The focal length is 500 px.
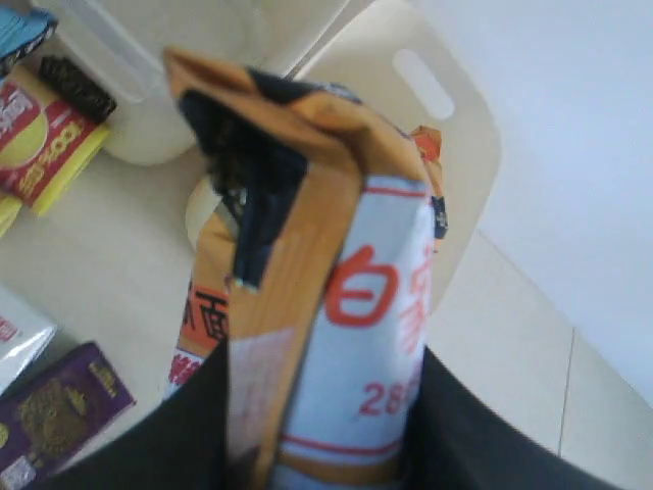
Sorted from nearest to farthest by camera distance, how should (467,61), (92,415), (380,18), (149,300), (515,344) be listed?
(92,415) < (149,300) < (380,18) < (467,61) < (515,344)

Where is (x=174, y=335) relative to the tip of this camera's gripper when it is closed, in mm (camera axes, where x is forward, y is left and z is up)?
(263, 113, -53)

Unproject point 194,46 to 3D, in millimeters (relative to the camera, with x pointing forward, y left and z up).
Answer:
(449, 116, 156)

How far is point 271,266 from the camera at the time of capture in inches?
2.76

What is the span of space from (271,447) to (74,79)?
1.018 feet

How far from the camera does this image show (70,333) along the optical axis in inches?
13.53

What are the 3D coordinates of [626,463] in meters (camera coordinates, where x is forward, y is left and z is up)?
(0.679, -0.405, -0.323)

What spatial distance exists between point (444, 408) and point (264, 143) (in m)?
0.049

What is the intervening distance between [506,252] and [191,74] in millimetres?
637

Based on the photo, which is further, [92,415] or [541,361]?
[541,361]

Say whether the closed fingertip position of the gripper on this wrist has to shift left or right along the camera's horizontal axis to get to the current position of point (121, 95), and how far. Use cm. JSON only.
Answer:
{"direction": "left", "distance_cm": 12.1}

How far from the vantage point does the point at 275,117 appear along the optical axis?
7.1cm

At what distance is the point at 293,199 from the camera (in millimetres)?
70

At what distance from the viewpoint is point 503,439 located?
2.83 inches

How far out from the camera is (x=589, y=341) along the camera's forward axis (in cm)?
71.3

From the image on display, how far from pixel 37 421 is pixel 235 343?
0.283 m

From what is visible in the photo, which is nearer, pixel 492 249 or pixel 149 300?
pixel 149 300

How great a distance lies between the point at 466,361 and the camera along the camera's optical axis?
0.558 metres

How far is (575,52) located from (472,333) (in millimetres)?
311

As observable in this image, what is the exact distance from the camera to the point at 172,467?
2.49 inches

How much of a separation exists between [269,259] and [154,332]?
336mm

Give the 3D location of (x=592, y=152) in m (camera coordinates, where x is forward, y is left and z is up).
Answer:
(0.489, -0.257, 0.068)

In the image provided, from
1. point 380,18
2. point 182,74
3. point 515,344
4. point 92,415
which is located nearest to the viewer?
point 182,74

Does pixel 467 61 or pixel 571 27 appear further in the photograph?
pixel 467 61

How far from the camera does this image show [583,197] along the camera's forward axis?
53.5 centimetres

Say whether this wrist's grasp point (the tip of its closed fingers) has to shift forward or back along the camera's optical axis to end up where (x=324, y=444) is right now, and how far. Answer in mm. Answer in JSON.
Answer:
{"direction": "back", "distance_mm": 51}

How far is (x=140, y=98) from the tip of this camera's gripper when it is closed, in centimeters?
23.4
